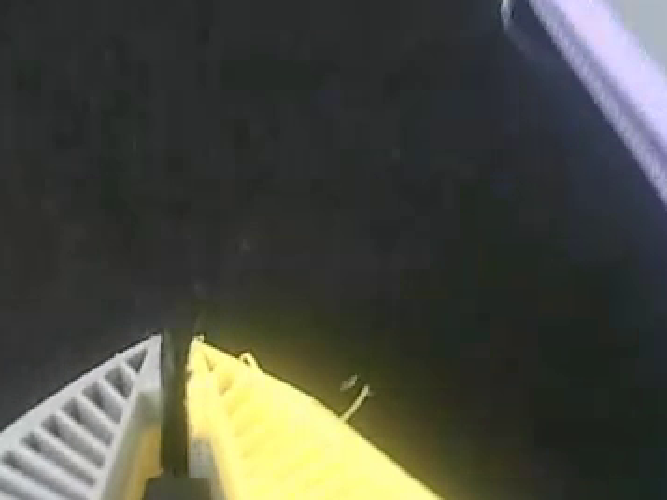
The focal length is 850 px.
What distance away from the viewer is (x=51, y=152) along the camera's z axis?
20.7cm

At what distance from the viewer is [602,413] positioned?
20.8cm

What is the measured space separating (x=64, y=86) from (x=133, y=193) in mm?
35

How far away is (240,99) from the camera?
218mm

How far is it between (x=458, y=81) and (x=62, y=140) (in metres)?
0.106

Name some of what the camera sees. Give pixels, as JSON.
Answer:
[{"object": "pouch", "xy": [654, 133]}]

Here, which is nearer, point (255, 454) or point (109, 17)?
point (255, 454)

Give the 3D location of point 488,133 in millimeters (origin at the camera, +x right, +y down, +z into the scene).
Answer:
(41, -31, 227)

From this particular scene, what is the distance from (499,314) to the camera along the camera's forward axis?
8.36 inches

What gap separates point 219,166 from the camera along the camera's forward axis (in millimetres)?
212

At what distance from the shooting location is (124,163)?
0.209 metres

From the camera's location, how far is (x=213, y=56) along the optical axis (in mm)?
220

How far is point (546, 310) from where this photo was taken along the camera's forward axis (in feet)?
0.703

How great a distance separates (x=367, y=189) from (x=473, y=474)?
0.237ft

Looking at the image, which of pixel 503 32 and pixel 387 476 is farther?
pixel 503 32

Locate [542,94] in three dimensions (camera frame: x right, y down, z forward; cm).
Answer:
(5.6, -4.2, 23.4)

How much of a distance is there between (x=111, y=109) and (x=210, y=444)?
0.411ft

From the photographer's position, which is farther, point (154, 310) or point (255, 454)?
point (154, 310)
